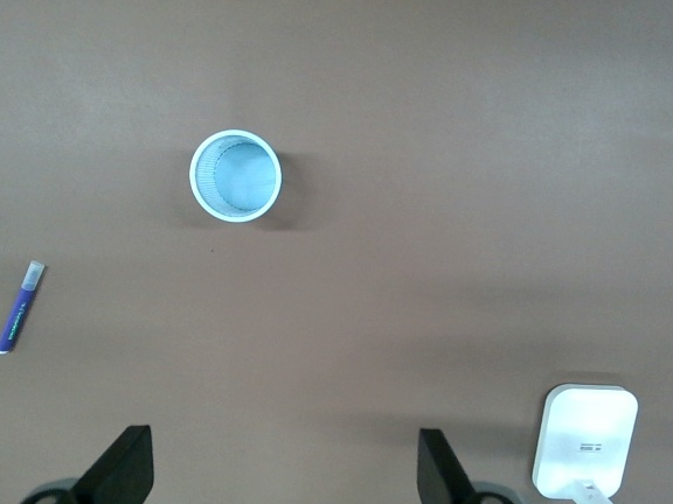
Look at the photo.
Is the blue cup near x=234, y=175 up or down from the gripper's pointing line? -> Up.
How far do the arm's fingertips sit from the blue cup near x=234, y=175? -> 16.6in.
